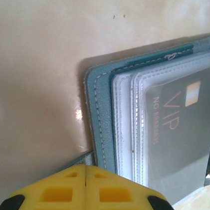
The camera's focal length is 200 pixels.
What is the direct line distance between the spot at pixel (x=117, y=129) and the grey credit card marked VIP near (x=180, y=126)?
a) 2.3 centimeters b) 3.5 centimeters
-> b
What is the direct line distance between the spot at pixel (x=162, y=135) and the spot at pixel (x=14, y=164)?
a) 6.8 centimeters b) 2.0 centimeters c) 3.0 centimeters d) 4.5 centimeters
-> a
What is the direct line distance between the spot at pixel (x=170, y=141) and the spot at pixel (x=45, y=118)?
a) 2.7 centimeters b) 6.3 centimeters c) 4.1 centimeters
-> b
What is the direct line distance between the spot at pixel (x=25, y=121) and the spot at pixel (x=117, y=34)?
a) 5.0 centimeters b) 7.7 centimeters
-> a
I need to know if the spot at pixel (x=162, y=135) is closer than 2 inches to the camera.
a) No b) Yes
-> a
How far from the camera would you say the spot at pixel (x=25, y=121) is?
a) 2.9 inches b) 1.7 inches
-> a
